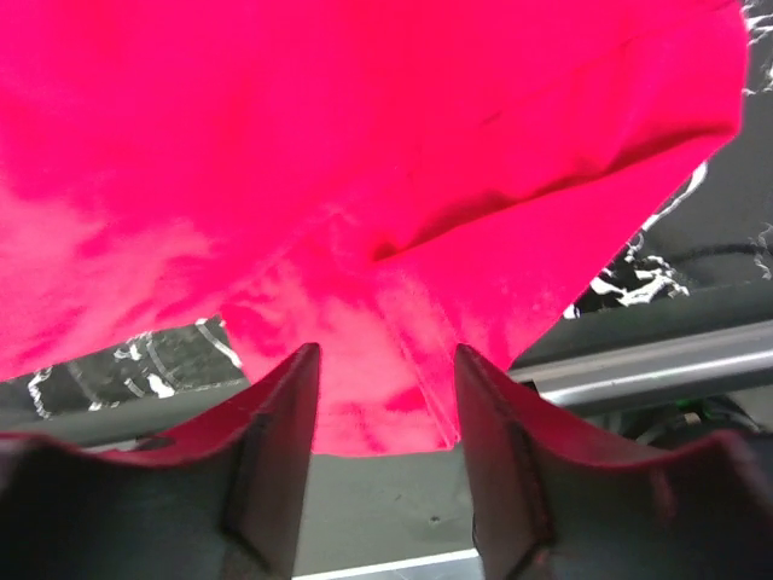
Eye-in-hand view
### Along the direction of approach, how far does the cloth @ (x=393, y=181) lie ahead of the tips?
56 mm

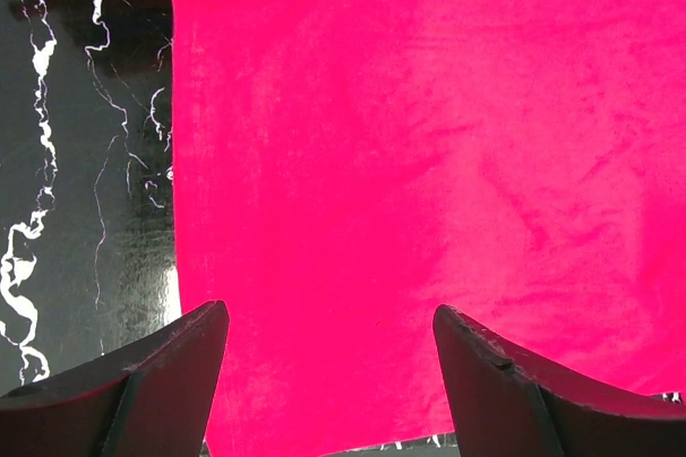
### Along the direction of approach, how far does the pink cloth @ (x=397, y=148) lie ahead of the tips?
224 mm

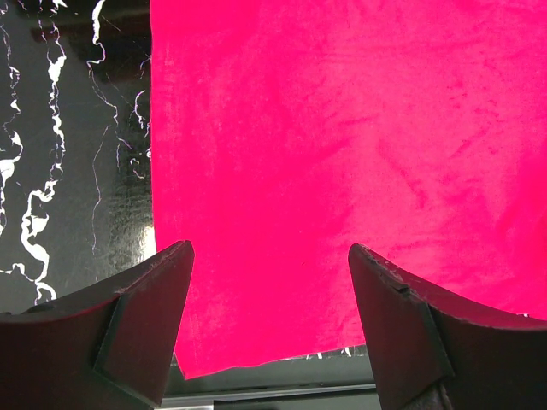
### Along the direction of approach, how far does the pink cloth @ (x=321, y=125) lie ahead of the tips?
234 mm

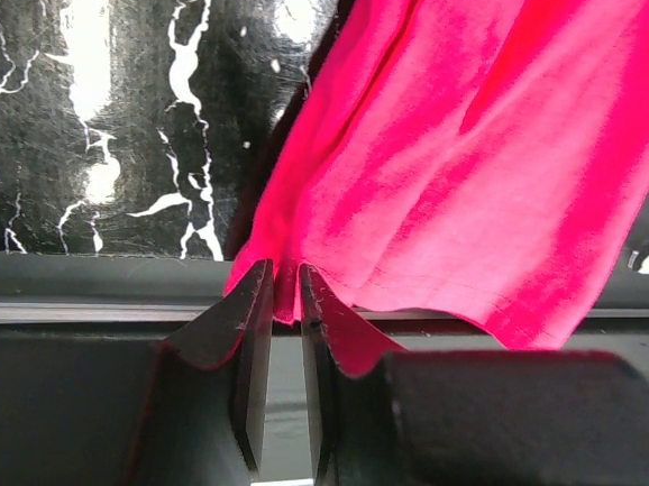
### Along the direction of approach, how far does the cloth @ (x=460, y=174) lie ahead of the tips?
42 mm

